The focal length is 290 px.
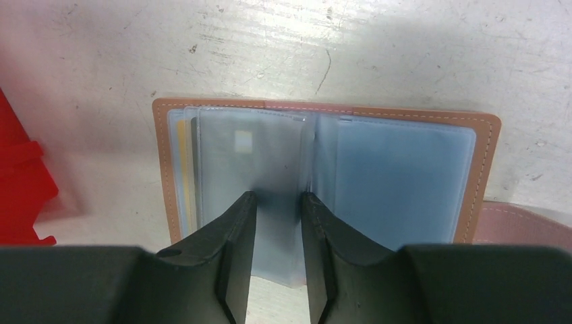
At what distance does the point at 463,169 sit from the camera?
124 mm

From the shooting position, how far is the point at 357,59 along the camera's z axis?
0.420ft

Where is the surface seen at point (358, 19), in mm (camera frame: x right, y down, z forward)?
(32, -60, 123)

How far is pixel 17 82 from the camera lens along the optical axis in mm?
172

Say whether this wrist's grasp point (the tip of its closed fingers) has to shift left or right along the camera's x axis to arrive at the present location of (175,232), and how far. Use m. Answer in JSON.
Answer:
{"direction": "left", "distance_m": 0.064}

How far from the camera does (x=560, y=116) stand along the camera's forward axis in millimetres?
118

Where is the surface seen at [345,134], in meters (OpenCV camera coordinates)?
(0.028, -0.012, 0.132)

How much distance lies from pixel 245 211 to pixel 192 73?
79 millimetres

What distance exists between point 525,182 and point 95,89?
22.1cm

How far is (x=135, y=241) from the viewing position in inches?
7.62

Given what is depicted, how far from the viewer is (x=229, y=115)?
13.8 cm

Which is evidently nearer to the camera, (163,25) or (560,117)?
(560,117)

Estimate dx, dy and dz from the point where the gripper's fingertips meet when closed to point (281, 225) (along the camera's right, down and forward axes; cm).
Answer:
(0.2, 1.5, 0.3)

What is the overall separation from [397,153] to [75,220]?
0.211 m

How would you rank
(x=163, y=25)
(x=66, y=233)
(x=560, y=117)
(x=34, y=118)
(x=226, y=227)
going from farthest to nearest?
(x=66, y=233) > (x=34, y=118) > (x=163, y=25) > (x=560, y=117) > (x=226, y=227)

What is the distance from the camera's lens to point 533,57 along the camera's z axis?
114 millimetres

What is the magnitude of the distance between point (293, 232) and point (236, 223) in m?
0.060

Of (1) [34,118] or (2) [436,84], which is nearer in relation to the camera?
(2) [436,84]

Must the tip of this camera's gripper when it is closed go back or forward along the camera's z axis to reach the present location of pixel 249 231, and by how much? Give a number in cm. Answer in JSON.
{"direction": "back", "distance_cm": 4.0}

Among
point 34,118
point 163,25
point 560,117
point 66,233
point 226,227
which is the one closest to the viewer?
point 226,227

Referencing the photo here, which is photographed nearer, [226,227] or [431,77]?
[226,227]

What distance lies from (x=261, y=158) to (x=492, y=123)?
10.3cm

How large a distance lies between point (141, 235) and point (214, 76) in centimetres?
11.7

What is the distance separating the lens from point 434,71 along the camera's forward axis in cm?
12.3

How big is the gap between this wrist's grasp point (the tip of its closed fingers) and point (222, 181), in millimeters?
30

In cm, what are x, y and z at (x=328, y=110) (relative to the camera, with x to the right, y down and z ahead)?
(2.1, -2.4, 13.6)

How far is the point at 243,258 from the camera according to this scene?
9.3cm
